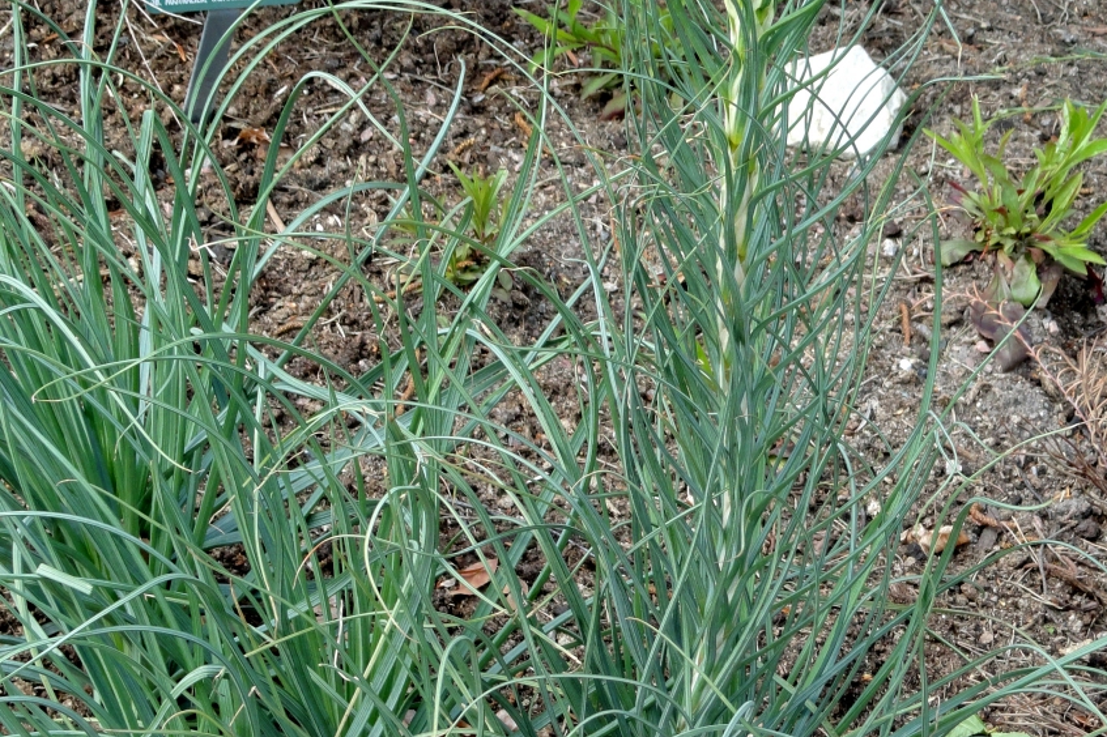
How far does the clump of narrow leaves located at x=1027, y=204 lie from the point of view of this shot (feet)? Tell me briefly.
Answer:
5.0 ft from the camera.
hey which is further back, point x=1018, y=252 or point x=94, y=426
Tell me briefly.
Answer:
Probably point x=1018, y=252.
Depth check: which is nearer the camera, point x=1009, y=9 or point x=1037, y=574? Tell me briefly.
Answer:
Point x=1037, y=574, it seems.
Estimate the true distance between point x=1018, y=252 and point x=1009, y=9. (in feet) Answer in a sentence.
Answer:
The distance is about 1.3 ft.
